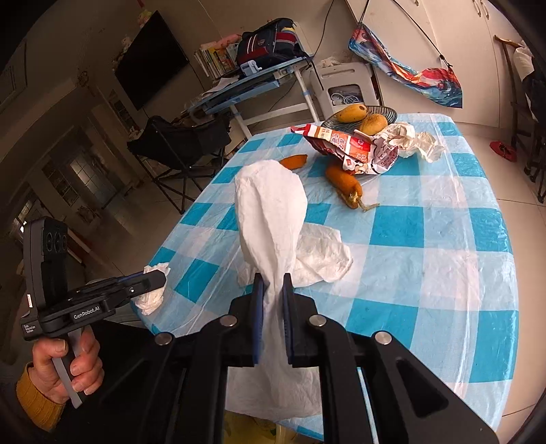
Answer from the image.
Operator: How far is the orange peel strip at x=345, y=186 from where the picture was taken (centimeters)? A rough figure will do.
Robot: about 23 cm
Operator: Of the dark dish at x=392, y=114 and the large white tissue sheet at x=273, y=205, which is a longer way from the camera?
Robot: the dark dish
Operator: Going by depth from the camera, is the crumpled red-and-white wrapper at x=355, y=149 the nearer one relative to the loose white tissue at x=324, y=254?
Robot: nope
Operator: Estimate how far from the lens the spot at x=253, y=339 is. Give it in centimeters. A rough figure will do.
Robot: about 7 cm
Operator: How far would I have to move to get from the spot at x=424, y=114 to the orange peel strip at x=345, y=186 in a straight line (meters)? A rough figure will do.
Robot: about 0.28 m
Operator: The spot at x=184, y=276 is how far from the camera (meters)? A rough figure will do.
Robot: about 0.27 m
